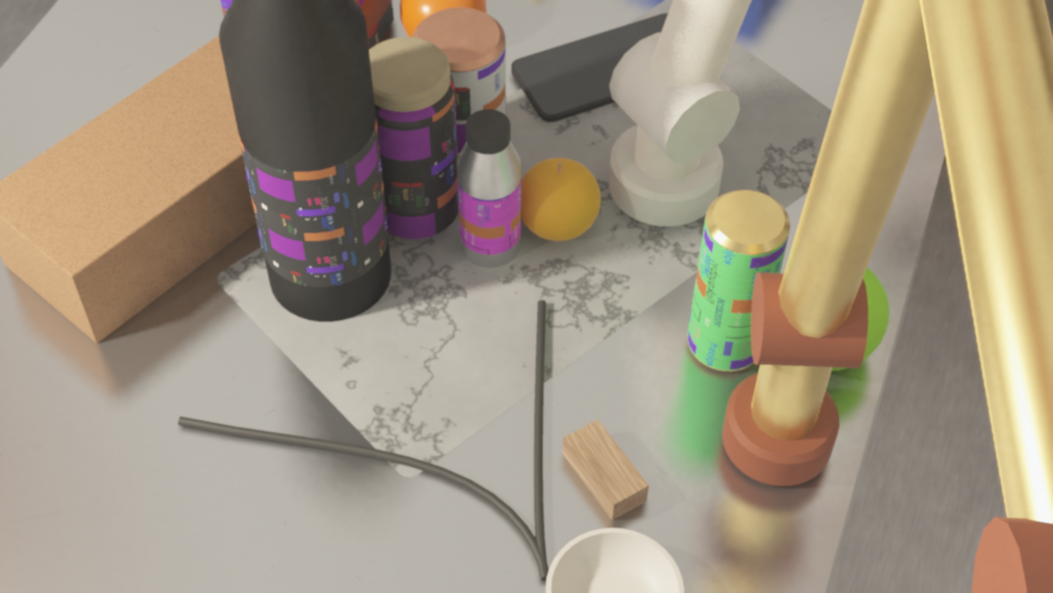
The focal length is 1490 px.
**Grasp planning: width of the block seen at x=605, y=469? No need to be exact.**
approximately 31 mm

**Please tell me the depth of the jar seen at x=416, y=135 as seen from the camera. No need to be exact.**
approximately 1005 mm

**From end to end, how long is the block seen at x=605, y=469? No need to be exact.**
approximately 63 mm

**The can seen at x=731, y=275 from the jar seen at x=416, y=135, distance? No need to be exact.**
approximately 233 mm

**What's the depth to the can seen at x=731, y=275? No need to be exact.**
approximately 940 mm

